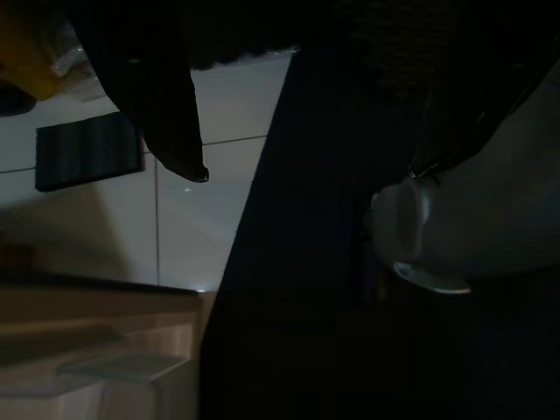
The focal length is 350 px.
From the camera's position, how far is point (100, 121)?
0.755 meters

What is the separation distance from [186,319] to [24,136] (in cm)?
61.9

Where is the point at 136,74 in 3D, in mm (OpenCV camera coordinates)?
(-28, -28, 66)

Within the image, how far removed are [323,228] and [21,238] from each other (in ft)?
2.215

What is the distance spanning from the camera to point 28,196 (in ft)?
2.552

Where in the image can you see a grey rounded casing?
(454, 235)

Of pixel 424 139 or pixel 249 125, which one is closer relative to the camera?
pixel 424 139

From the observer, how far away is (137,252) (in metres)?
0.702

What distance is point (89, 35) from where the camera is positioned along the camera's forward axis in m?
0.061

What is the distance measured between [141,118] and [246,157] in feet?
2.051

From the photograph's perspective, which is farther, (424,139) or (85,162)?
(85,162)

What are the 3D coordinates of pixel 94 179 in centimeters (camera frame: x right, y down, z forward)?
(-39.9, -8.6, 74.7)

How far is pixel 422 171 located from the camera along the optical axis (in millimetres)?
112

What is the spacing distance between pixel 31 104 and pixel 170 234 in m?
0.454

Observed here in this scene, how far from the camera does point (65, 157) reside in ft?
2.498

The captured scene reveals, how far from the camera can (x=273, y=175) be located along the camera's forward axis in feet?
2.135

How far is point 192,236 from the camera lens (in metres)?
0.679
